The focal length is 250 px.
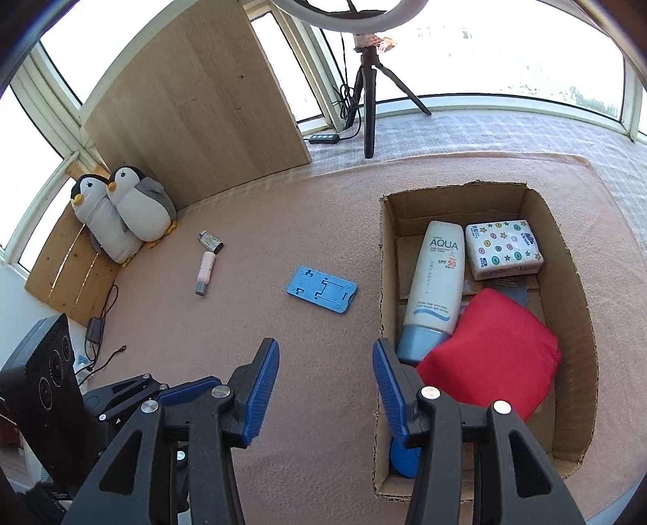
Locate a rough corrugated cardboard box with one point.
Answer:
[574,323]

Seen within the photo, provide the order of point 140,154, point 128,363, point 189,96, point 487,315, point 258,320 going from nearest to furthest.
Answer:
point 487,315, point 258,320, point 189,96, point 128,363, point 140,154

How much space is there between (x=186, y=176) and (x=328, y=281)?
44.4 cm

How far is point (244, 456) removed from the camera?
0.683 ft

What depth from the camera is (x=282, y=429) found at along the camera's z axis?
0.21 metres

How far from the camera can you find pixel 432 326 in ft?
0.60

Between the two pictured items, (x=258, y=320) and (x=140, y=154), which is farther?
(x=140, y=154)

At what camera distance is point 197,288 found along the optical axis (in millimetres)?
340

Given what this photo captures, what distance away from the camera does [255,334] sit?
0.28 m

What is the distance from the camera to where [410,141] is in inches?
14.35

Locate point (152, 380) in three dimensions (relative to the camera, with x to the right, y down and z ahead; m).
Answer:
(-0.146, 0.084, 0.162)

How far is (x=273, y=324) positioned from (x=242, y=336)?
0.147 feet

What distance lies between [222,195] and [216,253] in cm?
18.1

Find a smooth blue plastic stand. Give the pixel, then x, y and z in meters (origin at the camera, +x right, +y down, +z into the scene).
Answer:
(322, 290), at (-0.003, 0.010, 0.271)

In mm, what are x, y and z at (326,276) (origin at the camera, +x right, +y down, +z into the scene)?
(2, -4, 277)

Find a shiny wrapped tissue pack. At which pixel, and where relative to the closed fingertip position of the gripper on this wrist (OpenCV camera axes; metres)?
(504,248), offset (0.161, -0.065, 0.054)

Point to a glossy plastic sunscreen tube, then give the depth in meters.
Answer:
(437, 283), 0.197 meters

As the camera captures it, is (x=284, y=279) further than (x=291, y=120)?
No

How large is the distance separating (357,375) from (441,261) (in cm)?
12.8

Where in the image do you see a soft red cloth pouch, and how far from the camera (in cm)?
[493, 355], 13.7 cm

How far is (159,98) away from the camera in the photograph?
31.5cm

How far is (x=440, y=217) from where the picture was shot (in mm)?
236
